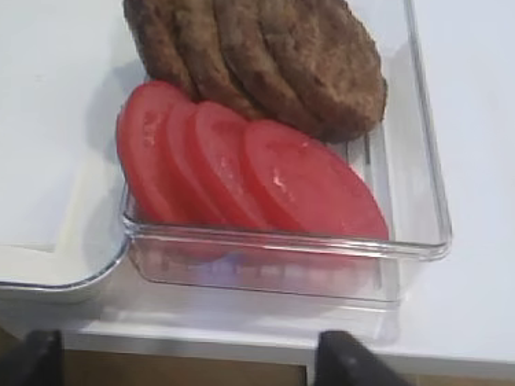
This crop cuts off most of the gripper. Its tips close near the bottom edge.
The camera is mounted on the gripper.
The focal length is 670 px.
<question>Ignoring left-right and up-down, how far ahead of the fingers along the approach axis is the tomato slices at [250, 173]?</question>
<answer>Around 165mm</answer>
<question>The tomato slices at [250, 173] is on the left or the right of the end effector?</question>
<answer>Right</answer>
